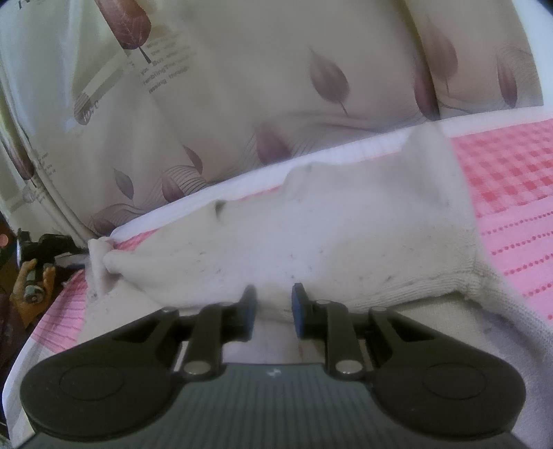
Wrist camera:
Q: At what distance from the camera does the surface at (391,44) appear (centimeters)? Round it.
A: 27
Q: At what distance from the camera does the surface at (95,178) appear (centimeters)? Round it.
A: 52
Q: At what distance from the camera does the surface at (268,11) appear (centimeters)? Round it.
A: 28
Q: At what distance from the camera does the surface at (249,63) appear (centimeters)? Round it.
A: 34
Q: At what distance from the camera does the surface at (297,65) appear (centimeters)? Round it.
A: 33
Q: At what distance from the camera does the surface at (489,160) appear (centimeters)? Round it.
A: 19
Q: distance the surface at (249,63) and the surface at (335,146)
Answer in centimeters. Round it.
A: 19
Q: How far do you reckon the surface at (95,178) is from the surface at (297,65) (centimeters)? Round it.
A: 54
